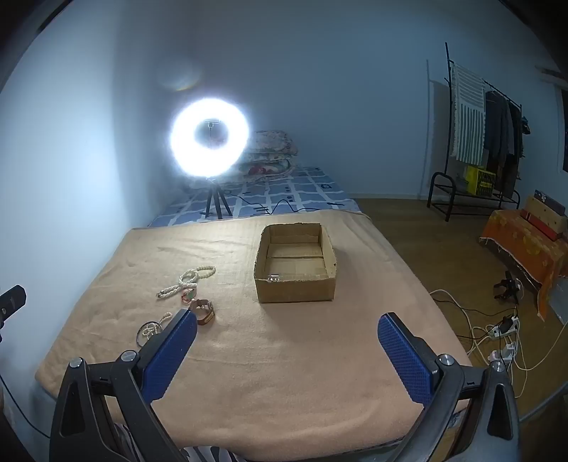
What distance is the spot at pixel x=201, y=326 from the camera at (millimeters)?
406 millimeters from the camera.

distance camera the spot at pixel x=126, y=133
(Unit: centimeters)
It's roughly 67.6 centimeters from the lens.

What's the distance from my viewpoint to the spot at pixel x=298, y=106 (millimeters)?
Estimated at 1538 millimeters.

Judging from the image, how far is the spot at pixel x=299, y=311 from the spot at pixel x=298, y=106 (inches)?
It comes to 67.1 inches.

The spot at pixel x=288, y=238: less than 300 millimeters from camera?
No.

